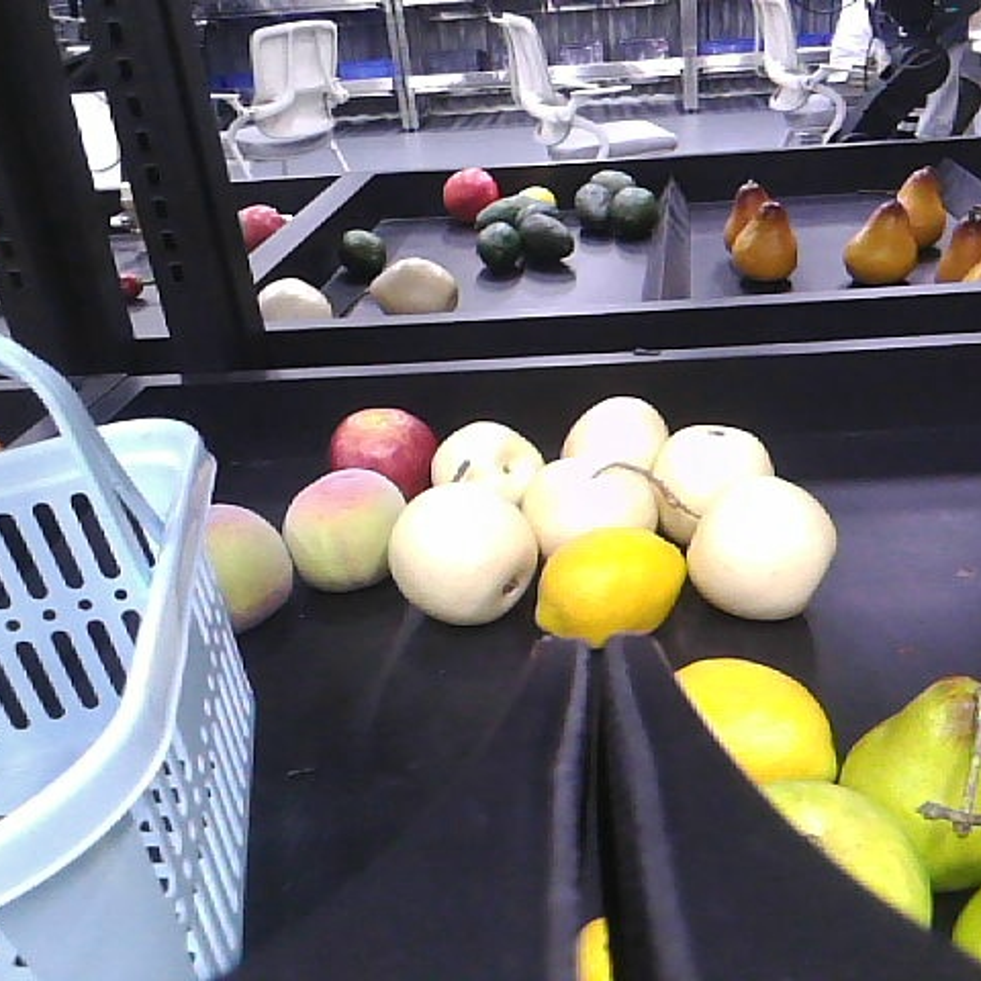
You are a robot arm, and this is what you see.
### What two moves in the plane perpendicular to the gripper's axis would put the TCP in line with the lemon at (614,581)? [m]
0.02 m to the right; 0.18 m down

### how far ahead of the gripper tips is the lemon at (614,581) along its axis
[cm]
Approximately 38 cm

